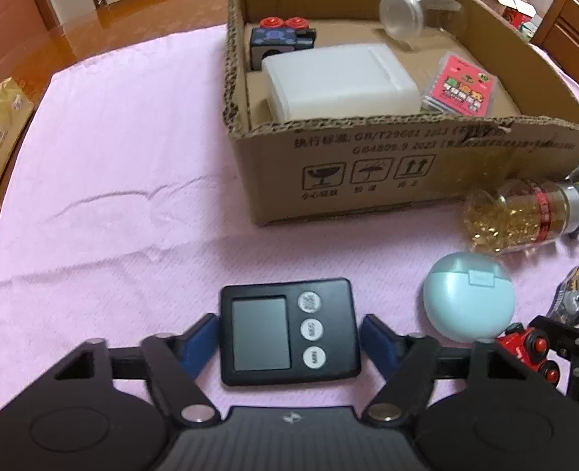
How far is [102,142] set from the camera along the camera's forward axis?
8.63 inches

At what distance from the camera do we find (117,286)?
0.167m

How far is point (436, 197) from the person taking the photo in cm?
18.2

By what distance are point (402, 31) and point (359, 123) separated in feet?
0.741

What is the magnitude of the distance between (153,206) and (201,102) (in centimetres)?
9.9

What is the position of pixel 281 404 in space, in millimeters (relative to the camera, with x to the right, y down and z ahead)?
(-4, 82, 139)

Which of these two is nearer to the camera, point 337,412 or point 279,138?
point 337,412

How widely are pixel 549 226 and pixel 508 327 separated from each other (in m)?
0.068

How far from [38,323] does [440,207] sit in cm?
27.8

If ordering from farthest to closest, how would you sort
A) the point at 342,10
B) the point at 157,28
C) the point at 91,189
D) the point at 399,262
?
the point at 157,28, the point at 342,10, the point at 91,189, the point at 399,262

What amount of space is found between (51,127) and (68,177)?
0.089 m

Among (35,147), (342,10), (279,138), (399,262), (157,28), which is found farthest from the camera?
(157,28)

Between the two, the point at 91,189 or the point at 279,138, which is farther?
the point at 91,189

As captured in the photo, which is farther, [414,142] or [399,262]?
[399,262]

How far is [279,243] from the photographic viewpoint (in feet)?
0.591

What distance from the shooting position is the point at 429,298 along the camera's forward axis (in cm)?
15.2

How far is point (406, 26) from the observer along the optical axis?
0.247 meters

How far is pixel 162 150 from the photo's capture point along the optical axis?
0.212m

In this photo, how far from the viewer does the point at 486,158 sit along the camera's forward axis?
14.8 centimetres

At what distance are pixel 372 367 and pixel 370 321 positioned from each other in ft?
0.101

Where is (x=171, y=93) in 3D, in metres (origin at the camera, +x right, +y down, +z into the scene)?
(-0.102, -0.123, 0.241)

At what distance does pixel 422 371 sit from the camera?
0.075 metres

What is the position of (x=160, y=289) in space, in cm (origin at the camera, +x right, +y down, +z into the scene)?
(-7.3, 3.0, 16.7)
